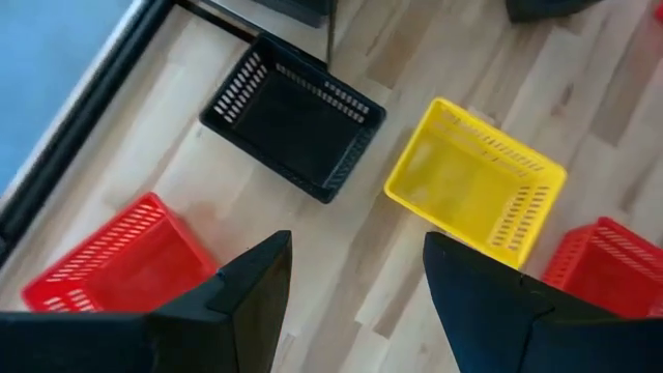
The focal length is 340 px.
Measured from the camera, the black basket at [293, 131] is 38.3 centimetres away.
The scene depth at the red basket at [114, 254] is 36.3 centimetres.
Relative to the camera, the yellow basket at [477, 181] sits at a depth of 38.5 centimetres.
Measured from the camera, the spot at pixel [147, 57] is 39.0 centimetres away.
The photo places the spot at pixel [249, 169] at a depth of 38.1 centimetres.
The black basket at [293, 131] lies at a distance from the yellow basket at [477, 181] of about 21.8 centimetres.
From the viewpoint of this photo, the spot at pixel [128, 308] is 36.2 centimetres away.
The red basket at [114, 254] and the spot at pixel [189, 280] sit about 8.5 centimetres from each other.
